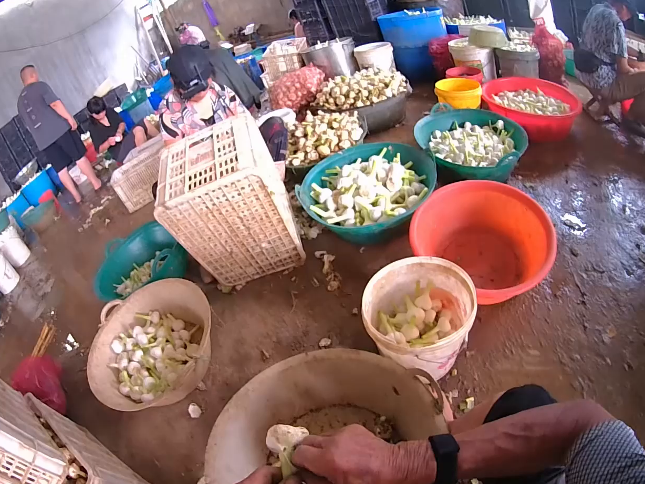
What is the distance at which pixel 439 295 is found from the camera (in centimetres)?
84.2

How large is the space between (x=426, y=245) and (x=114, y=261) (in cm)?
148.2

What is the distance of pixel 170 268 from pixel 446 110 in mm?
1557

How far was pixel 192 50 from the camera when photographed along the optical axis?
100.8 centimetres

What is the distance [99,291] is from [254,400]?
109.6 cm

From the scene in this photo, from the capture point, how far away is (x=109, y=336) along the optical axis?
1.03m

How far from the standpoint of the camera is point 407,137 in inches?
72.07

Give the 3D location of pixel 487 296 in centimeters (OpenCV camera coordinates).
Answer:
(46.3, 14.7, 80.6)

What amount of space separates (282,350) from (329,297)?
242 millimetres

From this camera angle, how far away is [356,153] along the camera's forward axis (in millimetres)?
1435

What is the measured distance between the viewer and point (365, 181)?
1.22m

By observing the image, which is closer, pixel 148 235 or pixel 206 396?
pixel 206 396

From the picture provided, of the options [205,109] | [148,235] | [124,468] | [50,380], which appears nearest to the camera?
[124,468]

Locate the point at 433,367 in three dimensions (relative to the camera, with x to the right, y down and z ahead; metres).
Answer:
(0.274, 0.296, 0.704)

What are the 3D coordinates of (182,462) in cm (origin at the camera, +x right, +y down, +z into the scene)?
(-38.7, 65.8, 72.0)

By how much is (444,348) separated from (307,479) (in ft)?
1.47

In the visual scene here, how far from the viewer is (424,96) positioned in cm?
230.6

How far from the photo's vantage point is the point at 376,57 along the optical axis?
2.35 meters

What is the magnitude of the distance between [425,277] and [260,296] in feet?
2.02

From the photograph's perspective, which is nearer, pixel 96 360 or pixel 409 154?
pixel 96 360

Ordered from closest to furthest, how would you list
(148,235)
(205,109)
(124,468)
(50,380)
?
(124,468), (50,380), (205,109), (148,235)

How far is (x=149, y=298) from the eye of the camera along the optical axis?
1.13 meters
